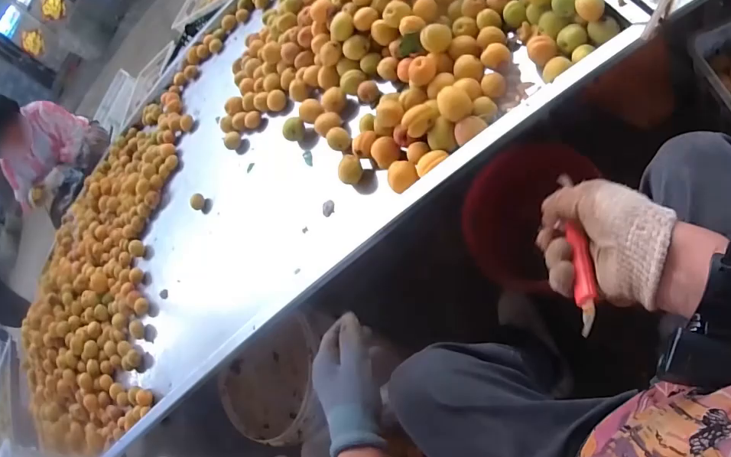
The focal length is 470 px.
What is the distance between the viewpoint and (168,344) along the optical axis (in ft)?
3.15

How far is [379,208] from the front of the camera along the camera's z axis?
0.68 metres

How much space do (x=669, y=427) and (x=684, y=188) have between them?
9.63 inches

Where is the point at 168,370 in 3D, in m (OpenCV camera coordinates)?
(-0.446, 0.297, 0.934)

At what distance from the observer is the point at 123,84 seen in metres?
2.43

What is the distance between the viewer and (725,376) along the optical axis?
0.735 ft

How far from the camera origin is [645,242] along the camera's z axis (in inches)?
10.24

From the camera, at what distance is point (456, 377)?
1.534ft

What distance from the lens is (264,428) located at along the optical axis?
0.89m

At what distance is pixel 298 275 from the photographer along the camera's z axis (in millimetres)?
743

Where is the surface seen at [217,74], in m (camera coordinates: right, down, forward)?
(-0.436, -0.412, 1.235)

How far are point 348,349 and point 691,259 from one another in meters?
0.31

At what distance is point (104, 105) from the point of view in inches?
105.78

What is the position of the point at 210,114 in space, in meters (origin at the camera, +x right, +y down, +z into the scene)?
(-0.406, -0.274, 1.128)
